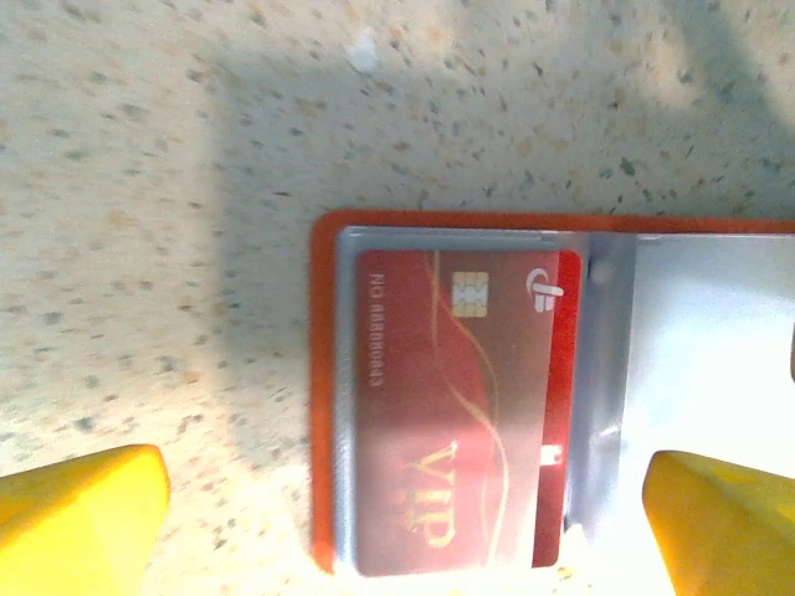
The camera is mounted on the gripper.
Measure the gap from the fingertips to the card holder at [321, 397].
Approximately 4.1cm

How far does the hand have to reach forward to get level with the red credit card at [454, 411]?
Approximately 2.7cm

Would lining up on the red credit card at [454, 411] mean heading right? Write 1 for yes and 0 for no.
1

